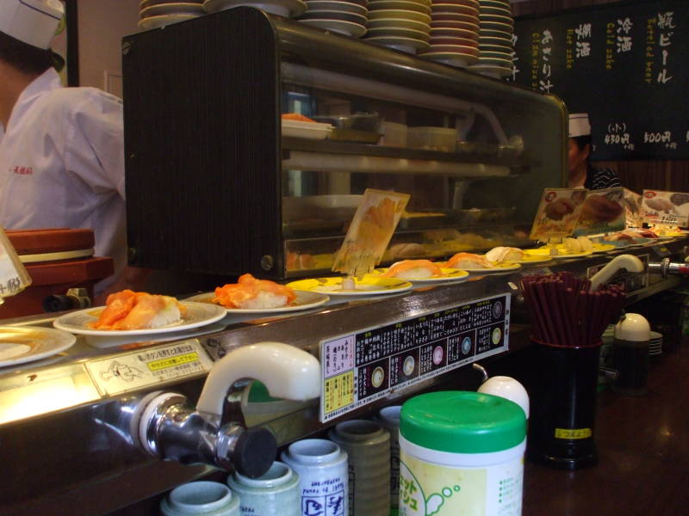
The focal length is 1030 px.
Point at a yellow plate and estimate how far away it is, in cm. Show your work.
Location: (358, 289)
Endpoints: (287, 285), (411, 286)
Size in pixels = √((411 − 287)² + (286 − 285)²) = 124 px
Actual size ≈ 13.6 cm
Depth = focal length × actual size / size in pixels = 1030 × 13.6 / 124 = 113.0 cm
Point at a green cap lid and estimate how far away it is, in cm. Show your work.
Location: (462, 422)
Endpoints: (400, 419), (525, 426)
Size in pixels = √((525 − 400)² + (426 − 419)²) = 125 px
Actual size ≈ 9.3 cm
Depth = focal length × actual size / size in pixels = 1030 × 9.3 / 125 = 76.6 cm
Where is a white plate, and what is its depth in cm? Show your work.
Location: (187, 322)
Endpoints: (54, 325), (225, 315)
Size in pixels = √((225 − 54)² + (325 − 315)²) = 171 px
Actual size ≈ 15.4 cm
Depth = focal length × actual size / size in pixels = 1030 × 15.4 / 171 = 92.8 cm
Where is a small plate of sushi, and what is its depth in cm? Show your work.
Location: (139, 316)
Endpoints: (52, 322), (225, 311)
Size in pixels = √((225 − 52)² + (322 − 311)²) = 173 px
Actual size ≈ 15.0 cm
Depth = focal length × actual size / size in pixels = 1030 × 15.0 / 173 = 89.3 cm
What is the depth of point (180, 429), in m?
0.719
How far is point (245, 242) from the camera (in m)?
1.221
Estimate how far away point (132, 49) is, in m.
1.350
